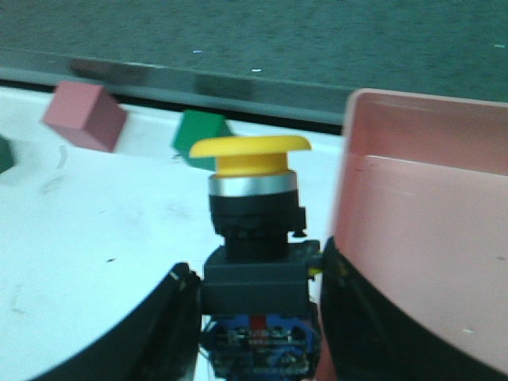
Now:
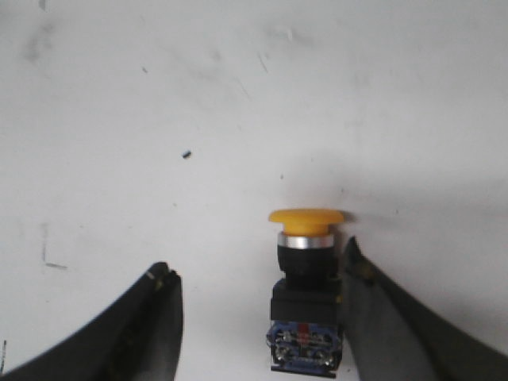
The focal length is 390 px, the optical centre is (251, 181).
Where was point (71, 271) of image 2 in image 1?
[24, 317]
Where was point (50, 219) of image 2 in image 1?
[23, 284]
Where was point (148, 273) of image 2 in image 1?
on the gripper
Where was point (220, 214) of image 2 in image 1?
[116, 297]
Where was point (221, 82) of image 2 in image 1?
[138, 224]
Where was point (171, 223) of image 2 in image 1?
[89, 298]
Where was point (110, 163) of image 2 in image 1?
[67, 257]
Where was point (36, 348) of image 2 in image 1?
out of view
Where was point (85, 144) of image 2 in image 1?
[57, 244]
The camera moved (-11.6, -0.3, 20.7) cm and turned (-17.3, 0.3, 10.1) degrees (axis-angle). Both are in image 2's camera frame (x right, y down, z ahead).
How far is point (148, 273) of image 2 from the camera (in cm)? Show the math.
Match in image 1: it moves with the camera, so can't triangulate
Depth by eye: about 10.5 cm
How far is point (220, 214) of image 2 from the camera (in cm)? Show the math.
Match in image 1: (116, 297)
Lens distortion: small
Without the rotation = (116, 297) rotated by (17.3, -0.3, -10.1) degrees = (132, 197)
Disparity in x = 132 - 220 = -88 px
Pixels from centre = 132 - 251 = -119 px
Depth = (focal length * move right - pixels from centre * move ahead) / disparity = (390 * (-11.6) - (-119) * 20.7) / (-88) = (-4524 - (-2463.3)) / (-88) = -2060.7 / (-88) = 23.4 cm
